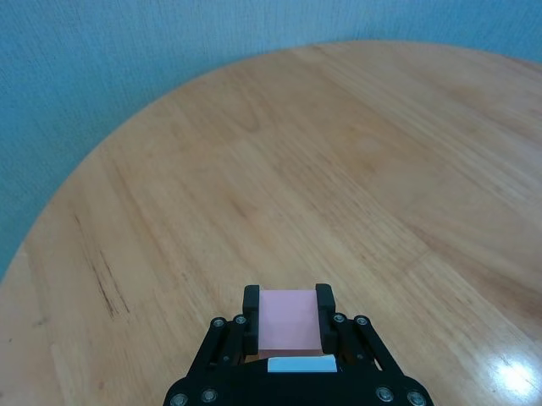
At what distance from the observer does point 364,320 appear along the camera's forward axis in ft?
0.48

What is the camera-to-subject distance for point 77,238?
0.23 meters

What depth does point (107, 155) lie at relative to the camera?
0.28 m

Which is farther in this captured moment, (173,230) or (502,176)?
(502,176)

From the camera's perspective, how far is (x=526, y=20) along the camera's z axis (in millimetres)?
479

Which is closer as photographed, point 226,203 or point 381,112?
point 226,203

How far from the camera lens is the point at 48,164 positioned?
399 millimetres

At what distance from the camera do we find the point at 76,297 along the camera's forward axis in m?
0.20

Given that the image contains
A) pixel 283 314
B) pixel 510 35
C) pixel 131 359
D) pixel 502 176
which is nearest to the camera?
pixel 283 314

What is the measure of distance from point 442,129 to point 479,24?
27.6cm

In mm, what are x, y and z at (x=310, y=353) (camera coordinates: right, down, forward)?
(19, 65, 148)

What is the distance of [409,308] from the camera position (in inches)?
7.78

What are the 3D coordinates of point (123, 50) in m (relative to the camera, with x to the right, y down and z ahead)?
(-0.144, -0.157, 0.330)

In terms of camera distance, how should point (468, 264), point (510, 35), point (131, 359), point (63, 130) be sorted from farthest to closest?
point (510, 35) > point (63, 130) > point (468, 264) > point (131, 359)

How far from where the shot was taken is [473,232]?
23.1 centimetres

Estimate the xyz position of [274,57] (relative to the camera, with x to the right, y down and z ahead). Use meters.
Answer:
(0.009, -0.169, 0.374)

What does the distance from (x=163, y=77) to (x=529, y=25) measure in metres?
0.53

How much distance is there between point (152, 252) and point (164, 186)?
2.30 inches

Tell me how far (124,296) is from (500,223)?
0.26 m

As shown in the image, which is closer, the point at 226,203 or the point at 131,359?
the point at 131,359

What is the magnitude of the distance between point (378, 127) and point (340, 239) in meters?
0.13

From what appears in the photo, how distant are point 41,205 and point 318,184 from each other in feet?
1.27

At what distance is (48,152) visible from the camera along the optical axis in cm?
38.8
